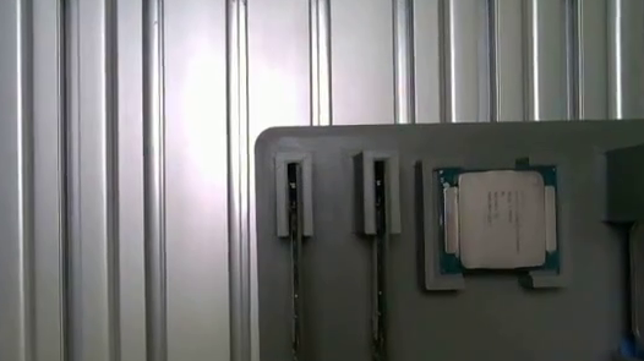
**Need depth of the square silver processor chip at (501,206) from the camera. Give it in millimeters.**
208 mm

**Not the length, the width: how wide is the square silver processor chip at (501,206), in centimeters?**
3.9 cm

